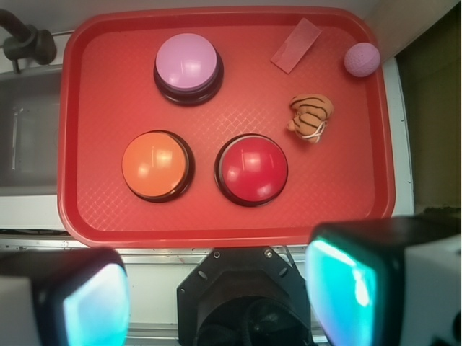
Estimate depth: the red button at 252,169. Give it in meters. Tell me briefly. From the viewpoint of this photo, the red button at 252,169 is 0.263 m away.
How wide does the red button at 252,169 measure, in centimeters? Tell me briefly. The red button at 252,169 is roughly 8.3 cm across.
